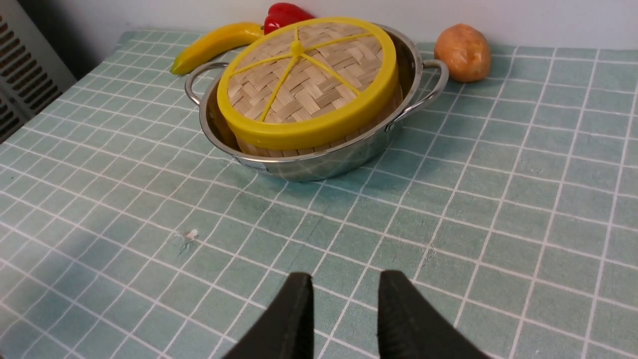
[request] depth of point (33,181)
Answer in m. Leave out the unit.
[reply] 0.680
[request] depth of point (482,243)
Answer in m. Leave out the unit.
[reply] 0.429
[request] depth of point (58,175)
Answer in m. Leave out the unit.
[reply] 0.675
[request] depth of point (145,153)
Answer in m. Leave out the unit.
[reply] 0.659
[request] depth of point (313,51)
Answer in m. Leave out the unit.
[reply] 0.533
